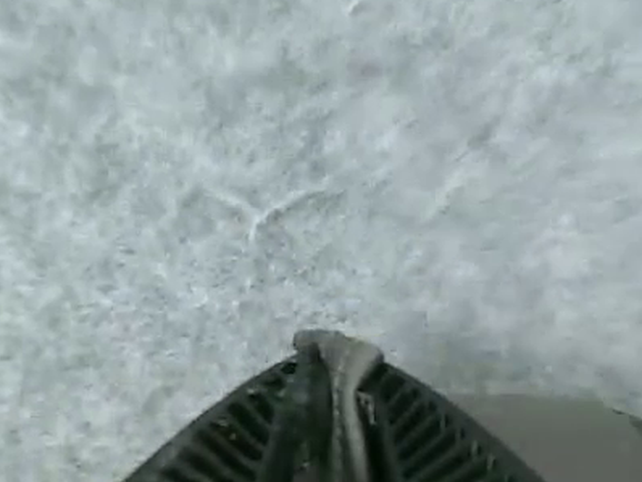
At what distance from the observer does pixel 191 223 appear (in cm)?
15.8

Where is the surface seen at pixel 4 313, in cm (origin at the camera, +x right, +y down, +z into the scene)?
(-6.6, 1.5, 16.0)

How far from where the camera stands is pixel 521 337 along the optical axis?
163 millimetres

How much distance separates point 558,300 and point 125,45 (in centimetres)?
10.7

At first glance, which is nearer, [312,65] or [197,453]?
[197,453]

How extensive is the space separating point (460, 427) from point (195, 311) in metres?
0.072

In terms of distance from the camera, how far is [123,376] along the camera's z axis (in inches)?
6.37

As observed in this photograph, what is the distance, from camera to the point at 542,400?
0.161 m

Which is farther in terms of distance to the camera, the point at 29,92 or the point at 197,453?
the point at 29,92

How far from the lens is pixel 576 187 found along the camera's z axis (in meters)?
0.159

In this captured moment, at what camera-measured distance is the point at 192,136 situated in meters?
0.156

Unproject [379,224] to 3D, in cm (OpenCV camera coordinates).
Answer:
(1.3, -0.4, 15.9)

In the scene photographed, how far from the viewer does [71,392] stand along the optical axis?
0.162 m

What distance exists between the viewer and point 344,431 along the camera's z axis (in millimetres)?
124

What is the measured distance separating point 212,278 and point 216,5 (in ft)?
0.183

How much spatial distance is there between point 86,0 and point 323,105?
50 millimetres

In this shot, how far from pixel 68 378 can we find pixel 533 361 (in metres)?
0.103

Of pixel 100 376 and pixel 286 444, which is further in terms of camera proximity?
pixel 100 376

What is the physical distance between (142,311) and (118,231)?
18mm

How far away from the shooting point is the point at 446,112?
156 millimetres

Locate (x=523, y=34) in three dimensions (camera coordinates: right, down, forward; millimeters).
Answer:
(43, -44, 154)
